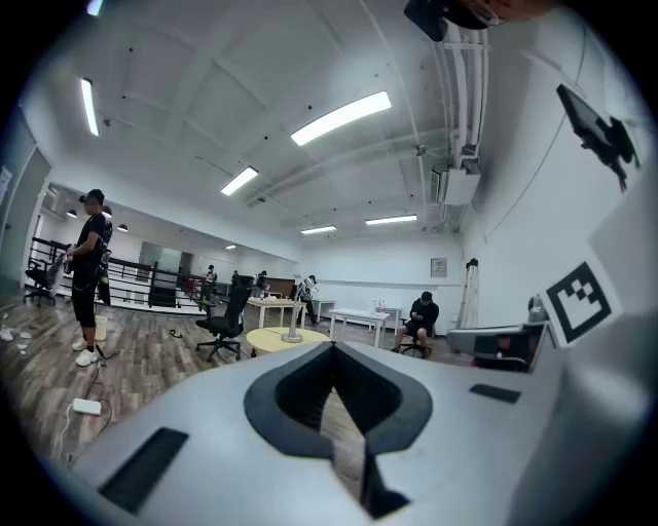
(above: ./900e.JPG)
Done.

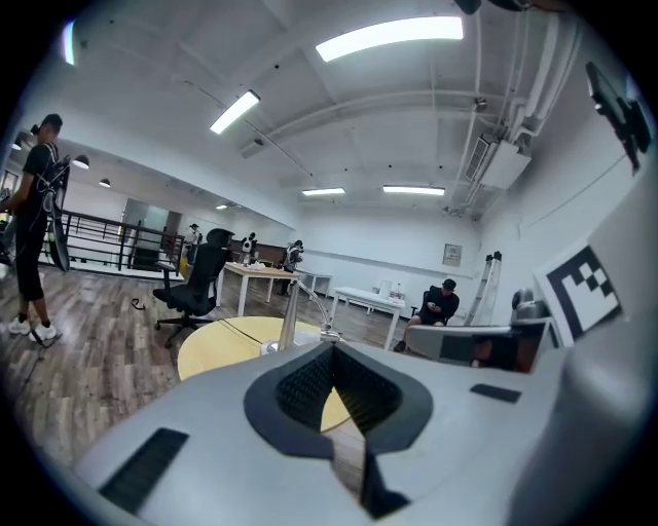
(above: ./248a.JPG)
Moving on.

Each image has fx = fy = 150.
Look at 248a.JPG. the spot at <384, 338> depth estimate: 2.47 meters
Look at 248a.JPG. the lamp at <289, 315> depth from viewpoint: 0.42 meters
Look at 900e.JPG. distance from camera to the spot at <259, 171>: 3.16 meters
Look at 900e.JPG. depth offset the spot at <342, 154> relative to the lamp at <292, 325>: 1.43 meters
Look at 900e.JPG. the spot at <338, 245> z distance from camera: 5.71 meters
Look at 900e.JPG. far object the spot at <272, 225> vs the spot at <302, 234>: The spot at <302, 234>
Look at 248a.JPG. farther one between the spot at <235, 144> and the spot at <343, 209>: The spot at <343, 209>
